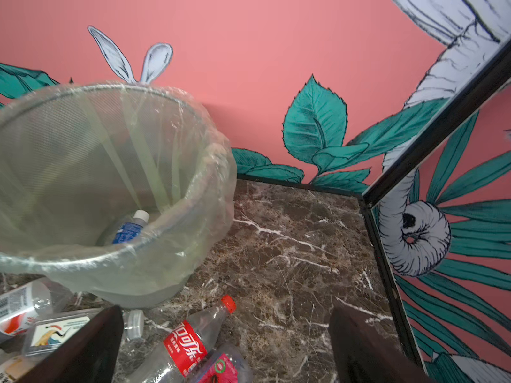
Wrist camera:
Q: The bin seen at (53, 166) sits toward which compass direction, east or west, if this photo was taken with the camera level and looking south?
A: east
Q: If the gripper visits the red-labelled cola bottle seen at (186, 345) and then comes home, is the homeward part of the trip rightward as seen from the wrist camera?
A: yes
